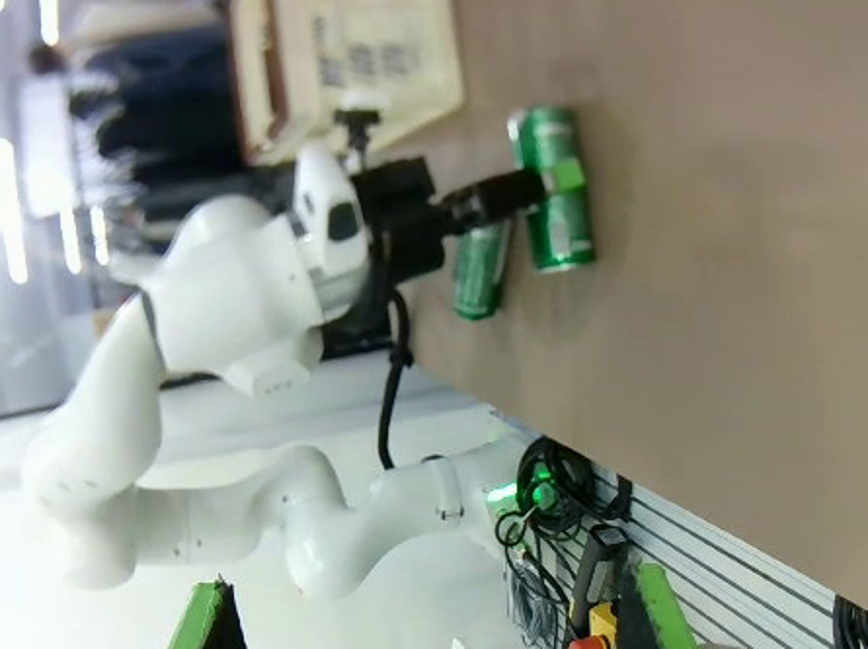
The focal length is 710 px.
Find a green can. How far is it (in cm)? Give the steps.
Location: (545, 131)
Edge pixels: (538, 108), (568, 267)
Apparent size = √((568 − 538)² + (267 − 108)²) = 162 px
Actual size ≈ 12.8 cm
Depth = focal length × actual size / apparent size = 710 × 12.8 / 162 = 56.1 cm
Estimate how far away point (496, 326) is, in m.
0.776
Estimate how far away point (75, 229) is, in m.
2.626
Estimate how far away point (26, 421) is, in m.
1.818
